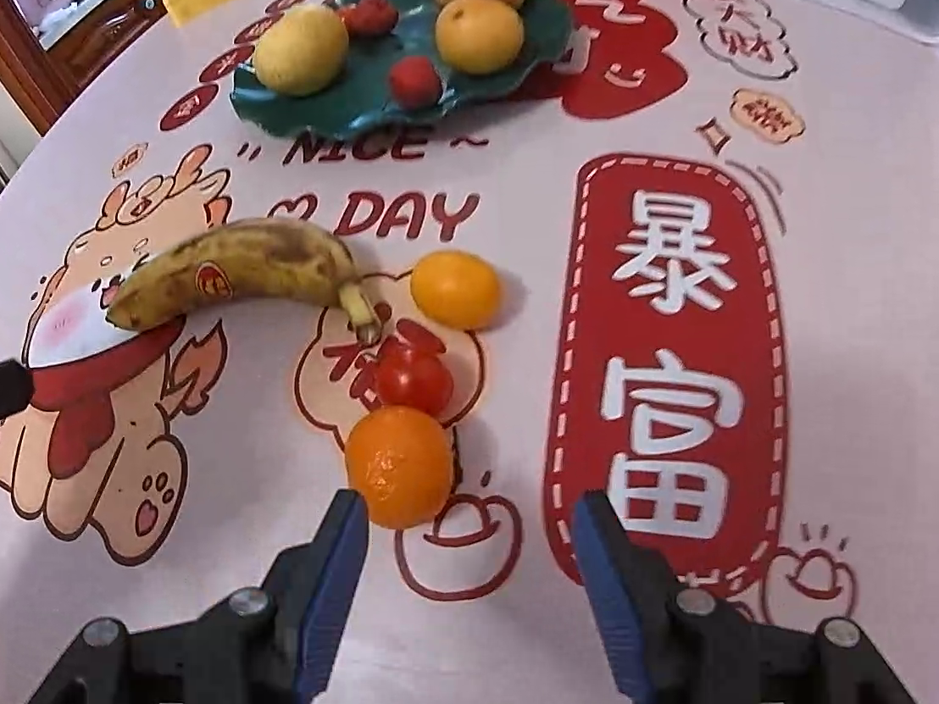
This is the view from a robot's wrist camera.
Operator: Please say whether the yellow-orange citrus is narrow enough for gripper fingers that open to 60 mm.
Robot: Yep
Operator: To be at the orange located at (398, 466), must the dark green plate located at (332, 110) go farther from the camera or closer to it?
Robot: closer
Operator: If the yellow-orange citrus were picked up and set down at the spotted banana, which way would it have moved across the image: left or right?
Robot: left
Operator: Is the orange located at (398, 466) to the left or right of the spotted banana in the image?
Robot: right
Operator: Does moving the dark green plate located at (332, 110) to where the cherry tomato located at (413, 377) is mean moving it farther from the camera or closer to the camera?
Robot: closer
